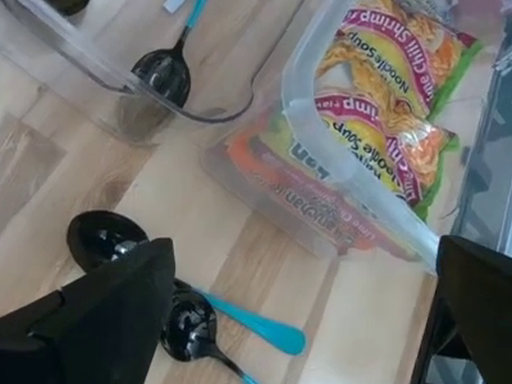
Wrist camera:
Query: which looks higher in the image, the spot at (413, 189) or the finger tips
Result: the spot at (413, 189)
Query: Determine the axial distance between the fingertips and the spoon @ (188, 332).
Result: about 12.1 cm
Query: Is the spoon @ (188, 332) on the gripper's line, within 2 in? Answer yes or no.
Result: no
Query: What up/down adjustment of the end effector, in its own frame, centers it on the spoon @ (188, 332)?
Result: down by 12.6 cm
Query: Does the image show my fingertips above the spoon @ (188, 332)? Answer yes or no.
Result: yes
